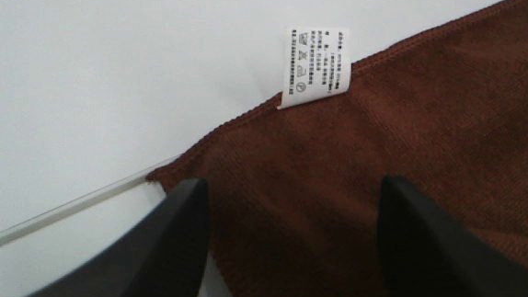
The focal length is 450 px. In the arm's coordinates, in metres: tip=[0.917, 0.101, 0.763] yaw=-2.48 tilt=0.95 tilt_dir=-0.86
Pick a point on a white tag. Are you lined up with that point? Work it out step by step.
White tag: pixel (322, 81)
Where the gripper would land, going straight down: (298, 253)
Error right in the picture ≈ 0.012 m
Error up in the picture ≈ 0.073 m
Picture right, in the arm's axes = (cos(yaw), sin(yaw)) = (cos(-2.48), sin(-2.48)) = (-0.789, -0.614)
Picture up, in the arm's axes = (-sin(yaw), cos(yaw)) = (0.614, -0.789)
Move = error right × picture right + error up × picture up = 0.012 × (-0.789, -0.614) + 0.073 × (0.614, -0.789) = (0.035, -0.065) m
Goal = tip + move = (0.917, 0.101) + (0.035, -0.065) = (0.952, 0.036) m
Distance to move = √(0.035² + (-0.065)²) = 0.074 m
Lined up (within 0.02 m)? 0.074 ≥ 0.02, so no
